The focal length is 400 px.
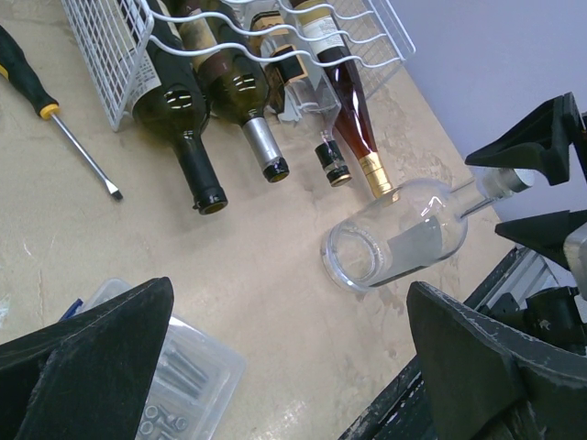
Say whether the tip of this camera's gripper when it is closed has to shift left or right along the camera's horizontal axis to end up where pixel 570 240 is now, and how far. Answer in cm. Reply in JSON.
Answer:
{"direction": "right", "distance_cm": 14.2}

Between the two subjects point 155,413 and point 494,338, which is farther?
point 155,413

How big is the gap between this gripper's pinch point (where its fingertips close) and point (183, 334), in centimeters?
24.2

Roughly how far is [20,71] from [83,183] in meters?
0.111

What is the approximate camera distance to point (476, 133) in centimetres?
80.6

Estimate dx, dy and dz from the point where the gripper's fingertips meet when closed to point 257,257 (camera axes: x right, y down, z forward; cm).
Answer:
(-3.8, 1.6, 29.1)

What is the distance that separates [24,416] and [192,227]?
1.126 feet

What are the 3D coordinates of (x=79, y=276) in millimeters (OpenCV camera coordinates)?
(-180, 47, 338)

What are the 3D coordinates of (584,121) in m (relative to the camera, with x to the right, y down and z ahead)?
(0.198, -0.067, 0.259)

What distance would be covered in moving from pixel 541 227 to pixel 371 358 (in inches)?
9.78

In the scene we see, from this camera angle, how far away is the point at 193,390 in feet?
1.070

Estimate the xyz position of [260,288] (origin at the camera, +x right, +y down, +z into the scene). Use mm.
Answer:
(-35, 73, 425)

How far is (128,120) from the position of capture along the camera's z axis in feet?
1.383

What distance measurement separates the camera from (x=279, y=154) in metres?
0.441

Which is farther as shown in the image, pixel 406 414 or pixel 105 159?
pixel 406 414

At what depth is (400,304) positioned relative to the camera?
530mm

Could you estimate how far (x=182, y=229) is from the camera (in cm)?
40.4

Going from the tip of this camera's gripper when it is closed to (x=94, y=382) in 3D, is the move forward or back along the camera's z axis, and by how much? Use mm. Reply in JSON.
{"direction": "back", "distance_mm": 52}

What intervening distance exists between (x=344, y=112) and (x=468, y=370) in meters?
0.502

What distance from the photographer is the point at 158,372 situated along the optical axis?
0.324 m

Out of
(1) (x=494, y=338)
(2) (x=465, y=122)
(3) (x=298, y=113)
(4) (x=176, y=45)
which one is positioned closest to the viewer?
(1) (x=494, y=338)

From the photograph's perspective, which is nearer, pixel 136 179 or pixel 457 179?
pixel 136 179

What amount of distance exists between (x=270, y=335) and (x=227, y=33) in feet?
1.059

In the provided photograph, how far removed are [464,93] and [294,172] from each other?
0.497m

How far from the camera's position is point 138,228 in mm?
381

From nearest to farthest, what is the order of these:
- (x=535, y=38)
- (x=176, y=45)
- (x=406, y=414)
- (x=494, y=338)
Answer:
(x=494, y=338)
(x=176, y=45)
(x=406, y=414)
(x=535, y=38)

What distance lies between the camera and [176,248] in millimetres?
393
